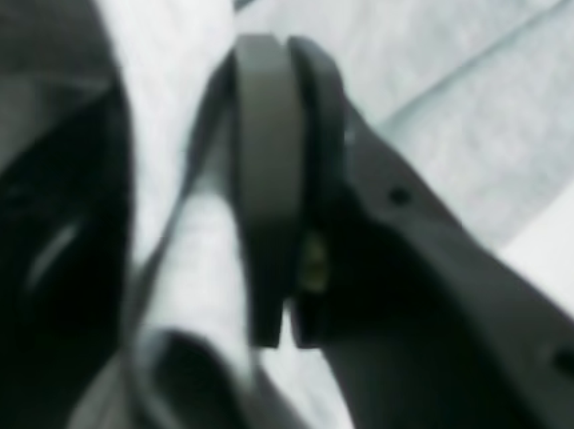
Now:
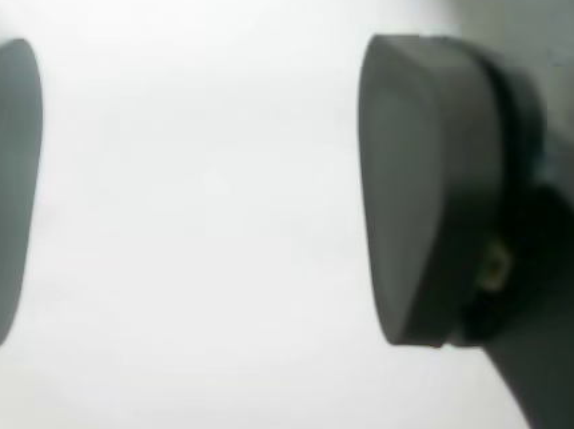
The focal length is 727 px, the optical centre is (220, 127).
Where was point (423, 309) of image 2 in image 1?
on the gripper
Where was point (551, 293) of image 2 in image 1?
on the gripper
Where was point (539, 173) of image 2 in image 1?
on the gripper
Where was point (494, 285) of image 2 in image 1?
on the gripper
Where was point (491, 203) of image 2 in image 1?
on the gripper
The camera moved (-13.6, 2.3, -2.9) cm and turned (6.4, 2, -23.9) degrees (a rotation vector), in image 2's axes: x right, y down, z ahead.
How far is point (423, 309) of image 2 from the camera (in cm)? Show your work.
In image 1: it moves with the camera, so can't triangulate
Depth ≈ 8.9 cm
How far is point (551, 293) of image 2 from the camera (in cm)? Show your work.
In image 1: it moves with the camera, so can't triangulate
Depth ≈ 7.9 cm
